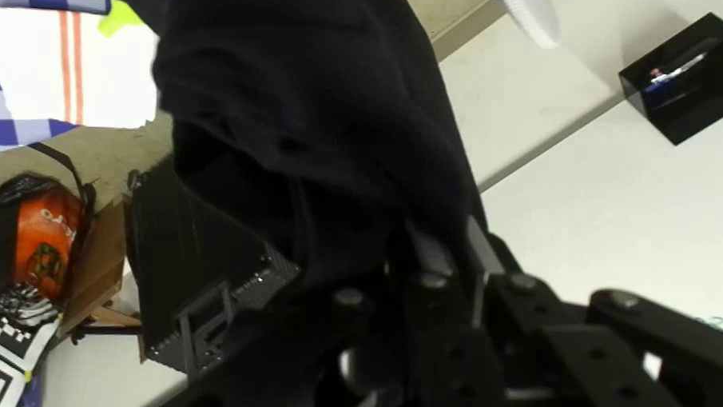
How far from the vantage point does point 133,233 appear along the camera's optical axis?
159.6 centimetres

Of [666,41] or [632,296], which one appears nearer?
[632,296]

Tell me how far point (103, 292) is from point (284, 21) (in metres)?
1.600

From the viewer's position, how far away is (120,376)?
1.738m

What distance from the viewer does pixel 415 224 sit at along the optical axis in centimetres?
15.1

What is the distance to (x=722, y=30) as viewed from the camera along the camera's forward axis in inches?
46.06

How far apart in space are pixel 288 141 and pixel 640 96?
125.7 cm

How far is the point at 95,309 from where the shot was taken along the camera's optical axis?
5.296 feet

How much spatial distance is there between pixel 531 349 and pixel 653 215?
4.047 feet

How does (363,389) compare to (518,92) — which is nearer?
(363,389)

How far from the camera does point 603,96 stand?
1354mm

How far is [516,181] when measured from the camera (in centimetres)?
139.8

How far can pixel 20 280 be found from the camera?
4.707ft

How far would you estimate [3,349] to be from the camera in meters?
1.668

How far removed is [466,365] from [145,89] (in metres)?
0.697

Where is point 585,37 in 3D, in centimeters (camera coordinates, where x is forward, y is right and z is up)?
(144.5, 54.2, 40.5)

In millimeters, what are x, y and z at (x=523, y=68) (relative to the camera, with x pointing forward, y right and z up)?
(1507, 411, 345)

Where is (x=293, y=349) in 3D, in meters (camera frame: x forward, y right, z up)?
(0.105, -0.012, -0.026)

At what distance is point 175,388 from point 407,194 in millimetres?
1619

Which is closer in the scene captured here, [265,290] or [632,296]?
[632,296]

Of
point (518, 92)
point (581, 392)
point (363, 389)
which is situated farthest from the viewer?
point (518, 92)

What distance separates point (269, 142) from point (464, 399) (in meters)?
0.083

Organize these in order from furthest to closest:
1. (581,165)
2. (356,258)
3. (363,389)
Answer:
(581,165), (356,258), (363,389)
